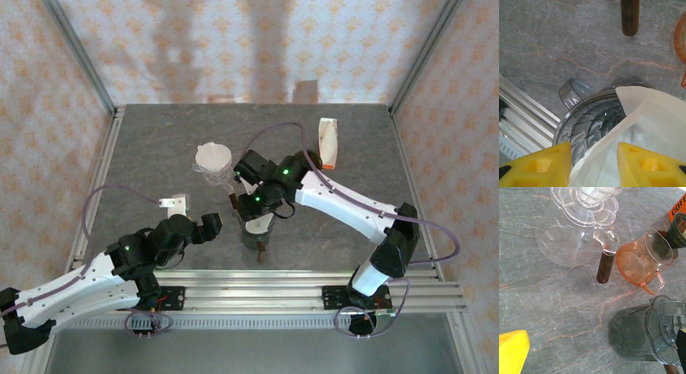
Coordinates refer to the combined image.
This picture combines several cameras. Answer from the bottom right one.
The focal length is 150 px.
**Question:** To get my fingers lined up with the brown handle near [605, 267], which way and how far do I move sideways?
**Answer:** Right 0.2in.

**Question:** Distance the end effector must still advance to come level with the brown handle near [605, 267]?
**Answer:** 6.3in.

